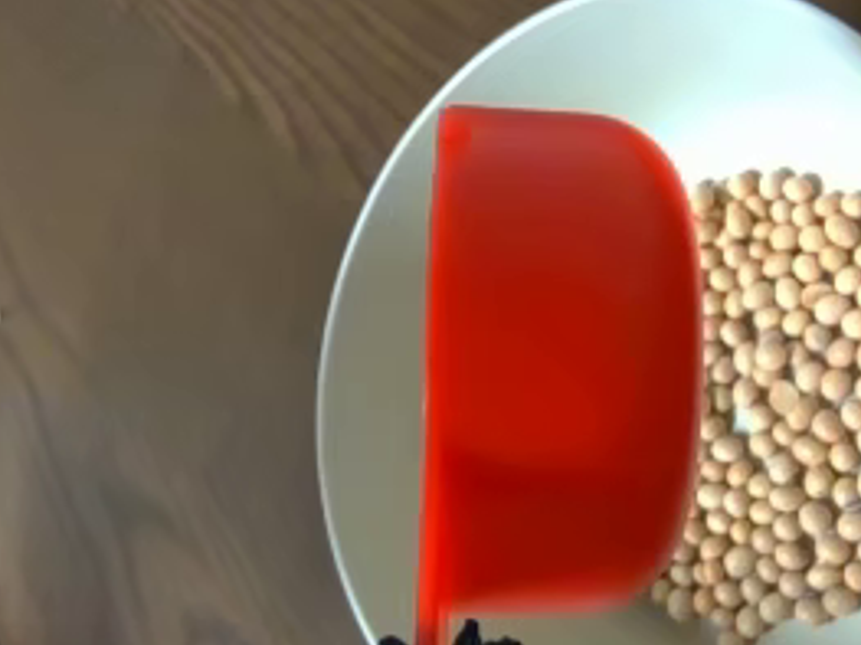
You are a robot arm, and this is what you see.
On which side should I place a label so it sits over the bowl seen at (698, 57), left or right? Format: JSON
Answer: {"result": "right"}
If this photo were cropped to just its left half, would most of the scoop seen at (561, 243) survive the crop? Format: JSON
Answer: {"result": "no"}
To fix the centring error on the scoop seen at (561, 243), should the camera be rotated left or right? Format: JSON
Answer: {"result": "right"}
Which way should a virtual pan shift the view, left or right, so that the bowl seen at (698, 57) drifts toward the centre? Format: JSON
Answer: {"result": "right"}
